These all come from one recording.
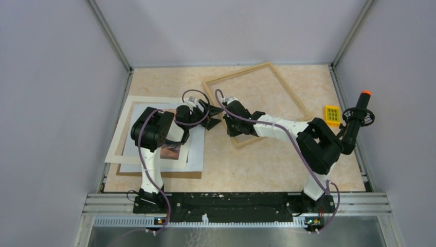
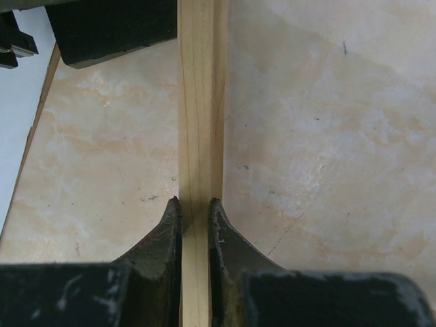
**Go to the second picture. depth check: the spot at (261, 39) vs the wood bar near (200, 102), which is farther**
spot at (261, 39)

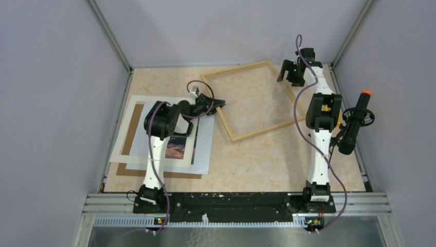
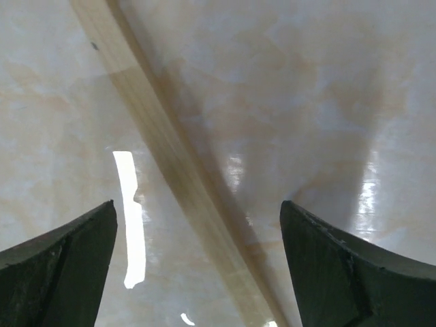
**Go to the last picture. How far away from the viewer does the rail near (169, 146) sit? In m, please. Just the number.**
0.162

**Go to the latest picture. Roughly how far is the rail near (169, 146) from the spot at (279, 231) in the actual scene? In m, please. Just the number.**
0.075

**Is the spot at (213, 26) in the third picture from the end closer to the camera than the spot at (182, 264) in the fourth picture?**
Yes.

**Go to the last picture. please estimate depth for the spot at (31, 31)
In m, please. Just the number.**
0.167

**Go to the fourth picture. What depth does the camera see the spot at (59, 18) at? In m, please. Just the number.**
0.160

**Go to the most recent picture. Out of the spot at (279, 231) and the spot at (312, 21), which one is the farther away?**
spot at (279, 231)

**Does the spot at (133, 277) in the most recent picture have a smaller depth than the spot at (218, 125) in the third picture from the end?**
No.

